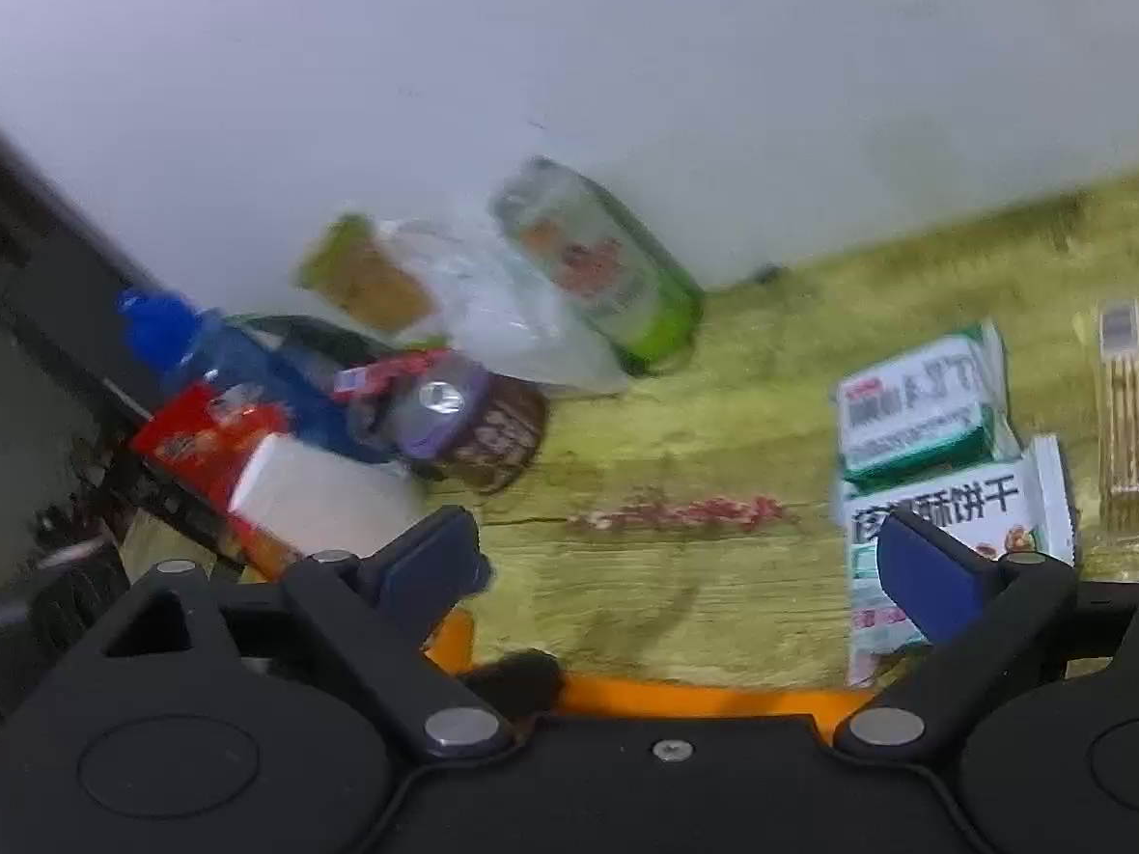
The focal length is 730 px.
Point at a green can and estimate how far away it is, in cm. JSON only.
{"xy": [564, 221], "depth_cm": 45.4}
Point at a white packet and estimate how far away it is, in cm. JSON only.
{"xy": [1003, 504], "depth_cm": 27.0}
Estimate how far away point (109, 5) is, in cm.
43.3
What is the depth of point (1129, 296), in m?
0.32
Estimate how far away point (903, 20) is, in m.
0.34
